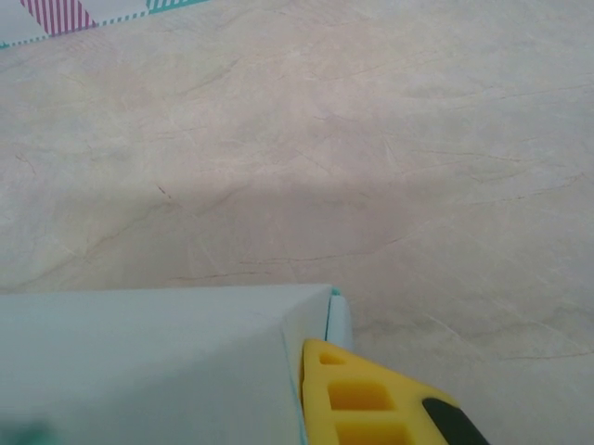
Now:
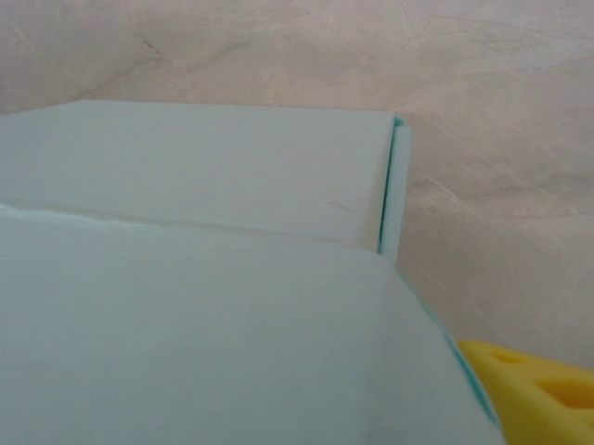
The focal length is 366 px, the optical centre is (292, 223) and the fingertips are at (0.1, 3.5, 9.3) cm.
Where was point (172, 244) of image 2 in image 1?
out of view
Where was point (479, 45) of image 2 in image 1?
[463, 177]
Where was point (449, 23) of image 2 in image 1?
[432, 157]
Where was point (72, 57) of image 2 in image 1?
[96, 206]
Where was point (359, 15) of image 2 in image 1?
[348, 153]
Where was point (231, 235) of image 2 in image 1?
out of view
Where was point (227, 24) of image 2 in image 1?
[231, 168]
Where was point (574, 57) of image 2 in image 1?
[555, 185]
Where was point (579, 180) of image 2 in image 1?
[583, 314]
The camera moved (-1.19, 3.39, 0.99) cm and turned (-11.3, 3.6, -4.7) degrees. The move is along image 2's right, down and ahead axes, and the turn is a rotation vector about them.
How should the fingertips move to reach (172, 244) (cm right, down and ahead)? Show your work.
Match in image 1: out of view, so can't triangulate
Depth ≈ 7.3 cm
Right of the camera = (x - centre x) * depth / focal length = (172 - 292) * 7.3 / 366 = -2.4 cm
Down from the camera = (y - centre y) * depth / focal length = (244 - 223) * 7.3 / 366 = 0.4 cm
From the fingertips = (right, down, depth) - fingertips = (-2.4, 0.4, 7.3) - (0.1, 3.5, 9.3) = (-2.5, -3.1, -2.0) cm
If I closed now, would that point be between the fingertips? no
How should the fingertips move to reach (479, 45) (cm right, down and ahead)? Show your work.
Match in image 1: (463, 177)
Lens distortion: small
With the camera's turn undone = (463, 177) rotated by (11.3, -3.6, 4.7) degrees = (448, 117)
Disparity in y = 117 - 45 = 72 px
Pixels from centre = 117 - 223 = -106 px
Depth = (focal length * move down - pixels from centre * move ahead) / disparity = (366 * 3.39 - (-106) * 0.99) / 72 = (1240.74 - (-104.94)) / 72 = 1345.68 / 72 = 18.7 cm
Right of the camera ≈ 9.7 cm
Down from the camera ≈ -9.2 cm
From the fingertips = (right, down, depth) - fingertips = (9.7, -9.2, 18.7) - (0.1, 3.5, 9.3) = (9.6, -12.7, 9.4) cm
If I closed now, would that point be between the fingertips? no
